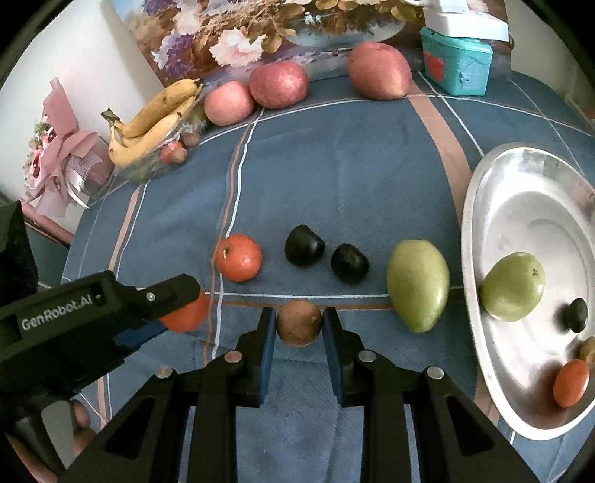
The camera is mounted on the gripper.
Point column 121, row 349 lies at roughly 10.9 centimeters from the camera.
Straight-line distance, point column 339, row 411 to point column 121, row 349: 14.8 centimeters.
In camera coordinates, point column 339, row 411 has a depth of 11.8 centimeters.
Point column 204, row 354 appears at a camera distance of 16.2 centimeters.
